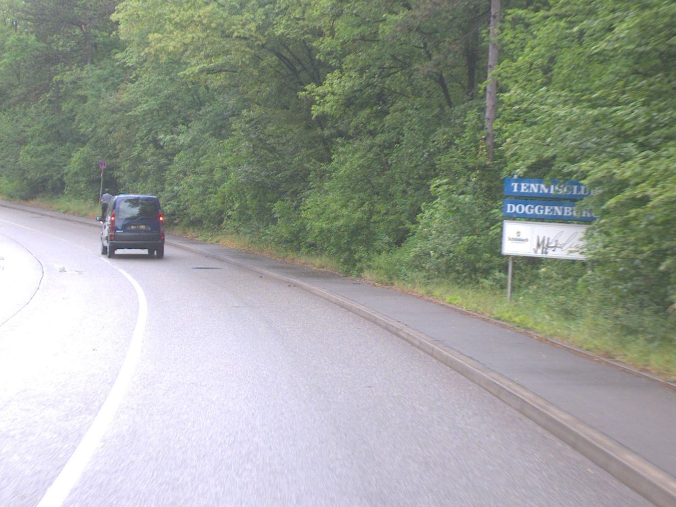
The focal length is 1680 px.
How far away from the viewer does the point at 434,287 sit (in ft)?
96.0

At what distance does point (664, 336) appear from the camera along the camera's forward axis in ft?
57.9

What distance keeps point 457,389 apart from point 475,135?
17759 mm

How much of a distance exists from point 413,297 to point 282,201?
22.2 meters

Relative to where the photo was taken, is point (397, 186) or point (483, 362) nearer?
point (483, 362)

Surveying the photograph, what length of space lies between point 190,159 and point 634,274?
41.7 m

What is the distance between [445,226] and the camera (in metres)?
31.3

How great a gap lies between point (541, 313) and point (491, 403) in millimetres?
8458

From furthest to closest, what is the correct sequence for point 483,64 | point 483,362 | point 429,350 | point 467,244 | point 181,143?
1. point 181,143
2. point 483,64
3. point 467,244
4. point 429,350
5. point 483,362

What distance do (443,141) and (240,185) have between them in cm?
1779

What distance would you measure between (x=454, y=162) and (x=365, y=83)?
3.81m

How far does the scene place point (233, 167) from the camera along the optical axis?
56988 millimetres

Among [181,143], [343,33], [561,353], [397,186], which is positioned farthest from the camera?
[181,143]

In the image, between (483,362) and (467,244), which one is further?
(467,244)

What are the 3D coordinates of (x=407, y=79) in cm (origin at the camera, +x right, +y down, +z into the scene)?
(171, -423, 4112)

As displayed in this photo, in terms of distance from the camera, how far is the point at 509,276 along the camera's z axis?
93.6ft

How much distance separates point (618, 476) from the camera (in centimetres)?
1001

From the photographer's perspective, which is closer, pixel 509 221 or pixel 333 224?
pixel 509 221

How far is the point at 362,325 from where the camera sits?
2343 centimetres

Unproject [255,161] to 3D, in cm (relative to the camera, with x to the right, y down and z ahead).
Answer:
(-256, -283, 5197)

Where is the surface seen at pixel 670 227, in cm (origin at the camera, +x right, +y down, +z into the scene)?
(331, -26, 1678)

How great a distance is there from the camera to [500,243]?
93.9 feet

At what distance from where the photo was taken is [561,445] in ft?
37.7
